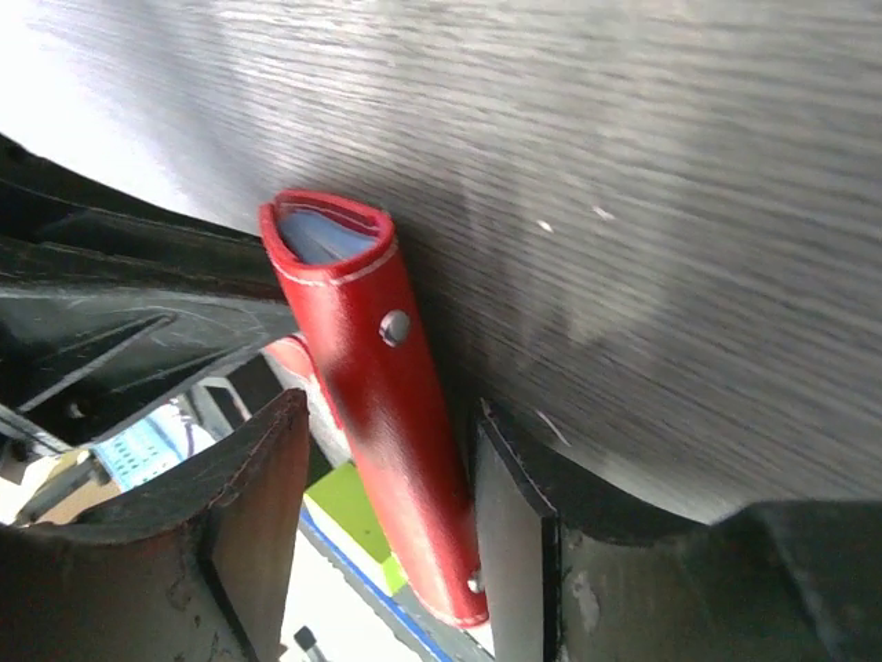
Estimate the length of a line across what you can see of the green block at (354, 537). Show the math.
Real span ≈ 4.9 cm
Edges: (326, 476), (376, 585)
Span in the image = √((376 - 326)² + (585 - 476)²) = 120 px
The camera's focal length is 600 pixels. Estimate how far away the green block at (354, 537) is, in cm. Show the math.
Depth = focal length × real span / span in the image = 600 × 4.9 / 120 = 24.5 cm
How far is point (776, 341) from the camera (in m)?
0.08
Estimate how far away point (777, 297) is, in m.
0.08
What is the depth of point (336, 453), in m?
0.27
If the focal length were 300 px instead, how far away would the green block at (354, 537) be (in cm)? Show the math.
Depth = focal length × real span / span in the image = 300 × 4.9 / 120 = 12.2 cm
